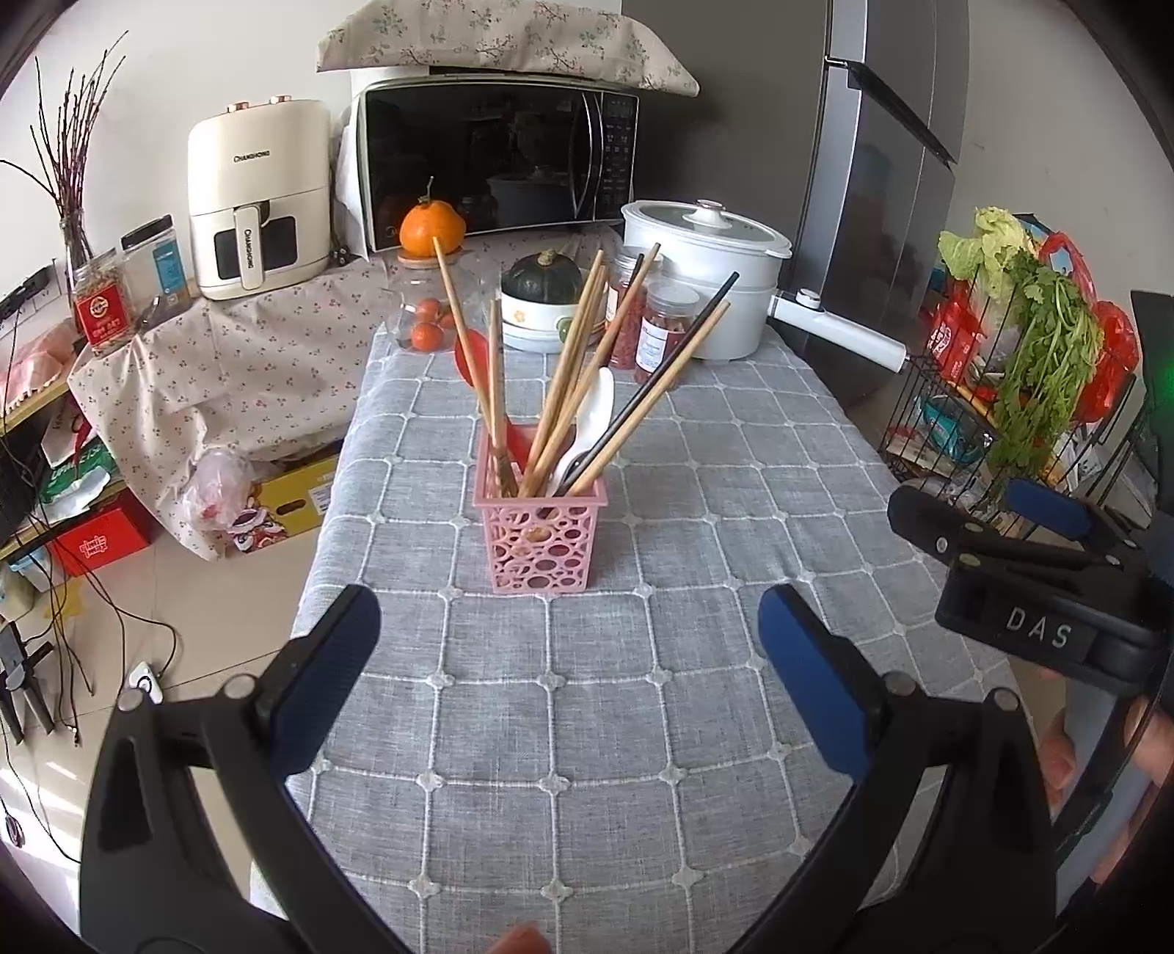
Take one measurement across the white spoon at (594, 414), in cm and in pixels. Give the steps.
Actual span ≈ 7.6 cm
Edges: (560, 483), (613, 377)
Span in pixels = √((613 - 560)² + (483 - 377)²) = 119 px
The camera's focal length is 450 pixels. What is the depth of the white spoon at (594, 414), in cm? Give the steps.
Depth = focal length × actual span / span in pixels = 450 × 7.6 / 119 = 28.7 cm
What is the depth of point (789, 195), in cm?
60.2
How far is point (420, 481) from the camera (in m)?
0.392
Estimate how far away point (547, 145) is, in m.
0.567
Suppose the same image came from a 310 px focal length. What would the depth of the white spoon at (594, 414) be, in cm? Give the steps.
Depth = focal length × actual span / span in pixels = 310 × 7.6 / 119 = 19.8 cm
